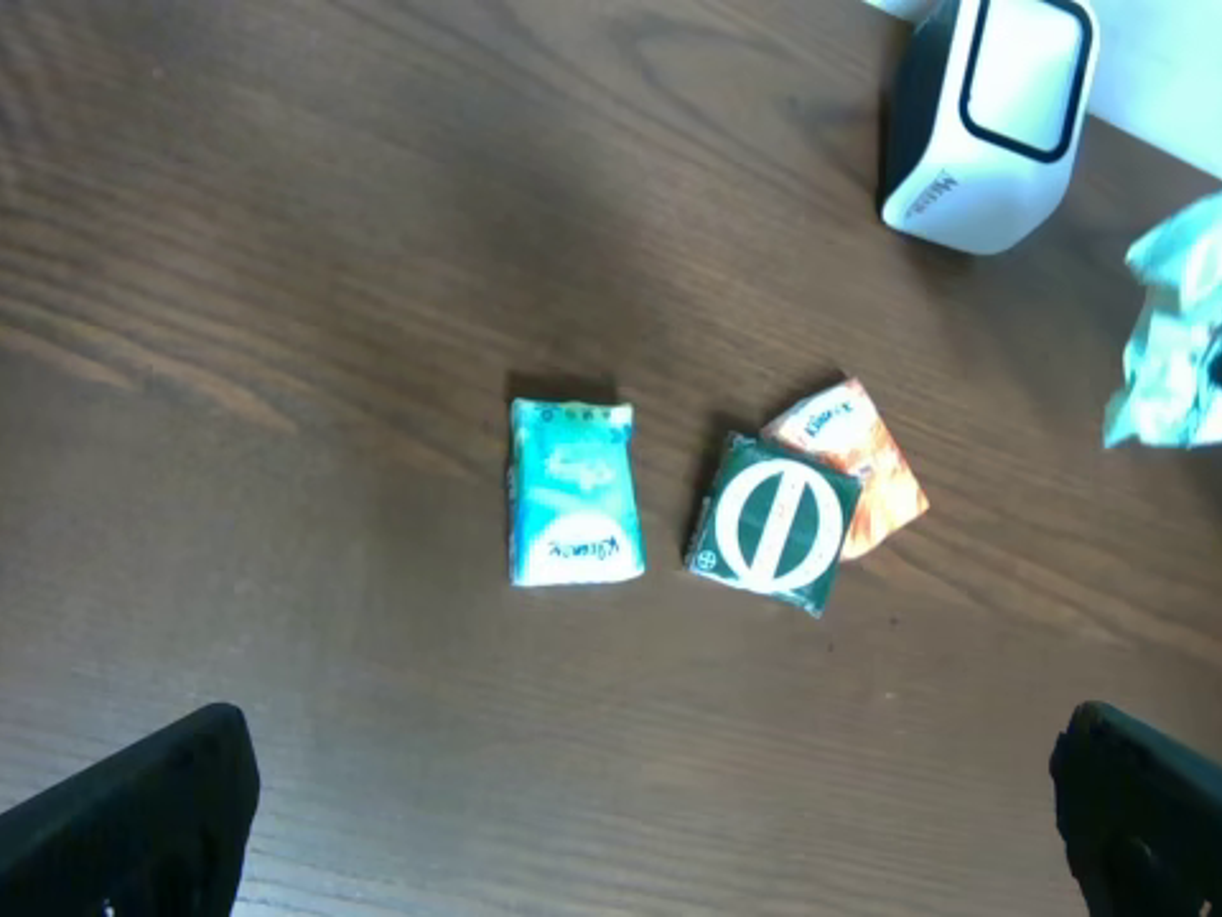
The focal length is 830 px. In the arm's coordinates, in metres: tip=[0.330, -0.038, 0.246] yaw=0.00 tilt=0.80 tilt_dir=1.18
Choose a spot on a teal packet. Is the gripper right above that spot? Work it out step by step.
Teal packet: at (576, 520)
Where the gripper would land: (406, 704)
Offset right in the image ≈ 0.056 m
Offset up in the image ≈ 0.072 m
Image right, in the arm's axes = (cos(yaw), sin(yaw)) = (cos(0.00), sin(0.00)) = (1.000, 0.000)
Image up, in the arm's axes = (-sin(yaw), cos(yaw)) = (0.000, 1.000)
Move = offset right × image right + offset up × image up = 0.056 × (1.000, 0.000) + 0.072 × (0.000, 1.000) = (0.056, 0.072) m
Target = tip + move = (0.330, -0.038) + (0.056, 0.072) = (0.386, 0.034) m
Distance to move = √(0.056² + 0.072²) = 0.091 m
Lined up (within 0.02 m)? 0.091 ≥ 0.02, so no
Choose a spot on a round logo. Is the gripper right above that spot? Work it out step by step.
Round logo: at (803, 485)
Where the gripper would land: (406, 704)
Offset right in the image ≈ 0.154 m
Offset up in the image ≈ 0.094 m
Image right, in the arm's axes = (cos(yaw), sin(yaw)) = (cos(0.00), sin(0.00)) = (1.000, 0.000)
Image up, in the arm's axes = (-sin(yaw), cos(yaw)) = (0.000, 1.000)
Move = offset right × image right + offset up × image up = 0.154 × (1.000, 0.000) + 0.094 × (0.000, 1.000) = (0.154, 0.094) m
Target = tip + move = (0.330, -0.038) + (0.154, 0.094) = (0.484, 0.056) m
Distance to move = √(0.154² + 0.094²) = 0.180 m
Lined up (within 0.02 m)? 0.180 ≥ 0.02, so no
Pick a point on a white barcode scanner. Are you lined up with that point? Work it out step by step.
White barcode scanner: at (994, 75)
Where the gripper would land: (406, 704)
Offset right in the image ≈ 0.252 m
Offset up in the image ≈ 0.308 m
Image right, in the arm's axes = (cos(yaw), sin(yaw)) = (cos(0.00), sin(0.00)) = (1.000, 0.000)
Image up, in the arm's axes = (-sin(yaw), cos(yaw)) = (0.000, 1.000)
Move = offset right × image right + offset up × image up = 0.252 × (1.000, 0.000) + 0.308 × (0.000, 1.000) = (0.252, 0.308) m
Target = tip + move = (0.330, -0.038) + (0.252, 0.308) = (0.582, 0.270) m
Distance to move = √(0.252² + 0.308²) = 0.398 m
Lined up (within 0.02 m)? 0.398 ≥ 0.02, so no
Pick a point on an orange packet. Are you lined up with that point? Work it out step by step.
Orange packet: at (831, 429)
Where the gripper would land: (406, 704)
Offset right in the image ≈ 0.179 m
Offset up in the image ≈ 0.126 m
Image right, in the arm's axes = (cos(yaw), sin(yaw)) = (cos(0.00), sin(0.00)) = (1.000, 0.000)
Image up, in the arm's axes = (-sin(yaw), cos(yaw)) = (0.000, 1.000)
Move = offset right × image right + offset up × image up = 0.179 × (1.000, 0.000) + 0.126 × (0.000, 1.000) = (0.179, 0.126) m
Target = tip + move = (0.330, -0.038) + (0.179, 0.126) = (0.509, 0.088) m
Distance to move = √(0.179² + 0.126²) = 0.219 m
Lined up (within 0.02 m)? 0.219 ≥ 0.02, so no
